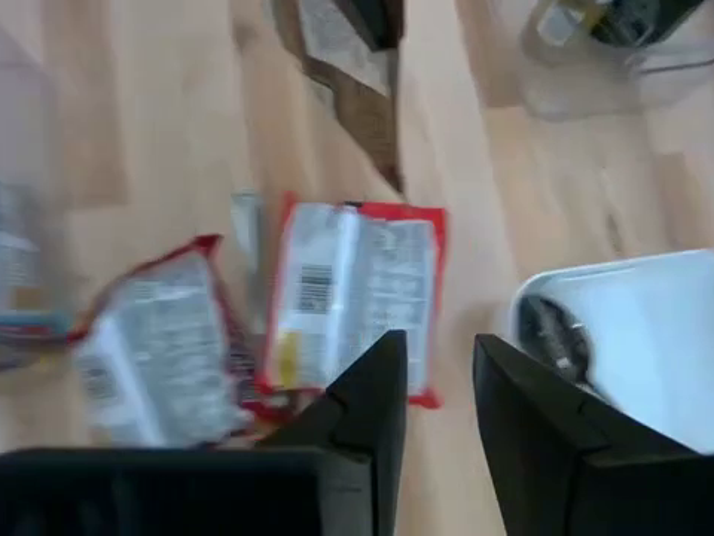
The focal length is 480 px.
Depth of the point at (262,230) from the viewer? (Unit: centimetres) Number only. 34.7
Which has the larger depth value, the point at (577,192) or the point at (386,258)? point at (577,192)
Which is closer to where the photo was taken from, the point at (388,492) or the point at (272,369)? point at (388,492)
